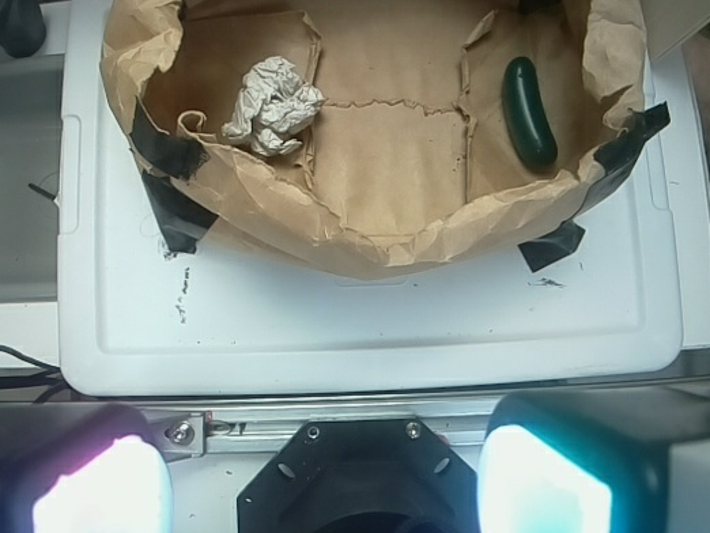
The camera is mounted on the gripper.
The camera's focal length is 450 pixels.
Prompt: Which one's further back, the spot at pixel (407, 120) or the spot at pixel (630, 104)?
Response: the spot at pixel (407, 120)

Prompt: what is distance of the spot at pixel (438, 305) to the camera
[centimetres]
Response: about 28.8 cm

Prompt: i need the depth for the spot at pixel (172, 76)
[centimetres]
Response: about 28.8 cm

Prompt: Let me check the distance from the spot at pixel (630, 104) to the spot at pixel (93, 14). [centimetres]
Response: about 33.8 cm

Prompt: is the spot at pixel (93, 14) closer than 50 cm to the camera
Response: yep

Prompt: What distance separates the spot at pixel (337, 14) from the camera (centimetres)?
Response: about 30.3 cm

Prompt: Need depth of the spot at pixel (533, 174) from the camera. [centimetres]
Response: about 29.9 cm

